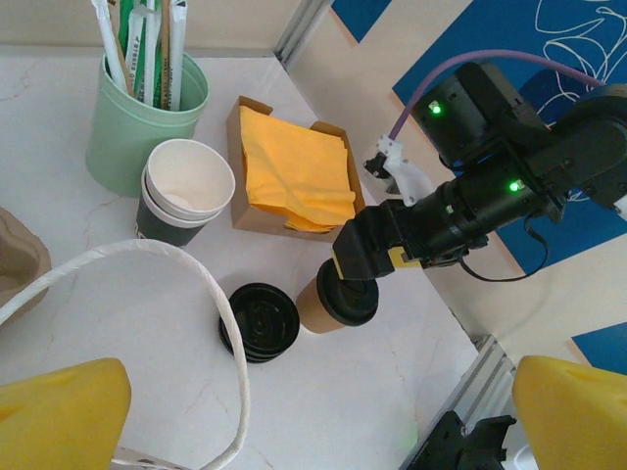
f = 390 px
Q1. Depth of the cup near (190, 180) from the viewer?
A1. About 42.4 centimeters from the camera.

Q2. I'd like to know the width of the cup near (190, 180).
A2. Something like 8.8 centimeters.

